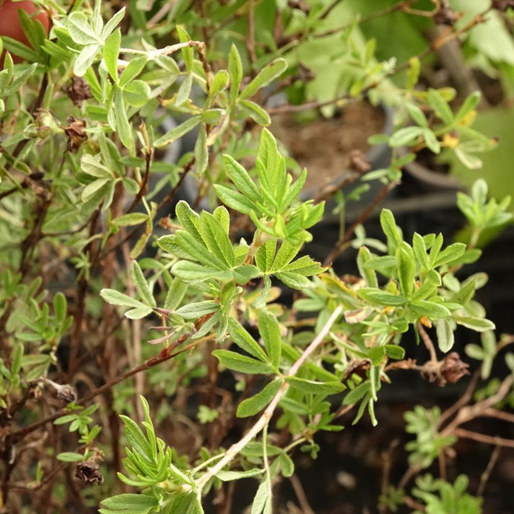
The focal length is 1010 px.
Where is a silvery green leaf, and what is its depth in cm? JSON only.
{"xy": [85, 59], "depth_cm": 35.3}
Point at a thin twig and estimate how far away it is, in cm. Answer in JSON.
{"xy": [270, 406], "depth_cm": 39.1}
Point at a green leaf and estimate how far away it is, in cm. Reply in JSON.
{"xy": [242, 363], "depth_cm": 38.8}
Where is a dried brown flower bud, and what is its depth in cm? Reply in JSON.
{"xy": [75, 133], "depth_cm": 39.9}
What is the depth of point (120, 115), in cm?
37.0
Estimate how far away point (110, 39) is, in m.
0.352
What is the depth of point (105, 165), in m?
0.423
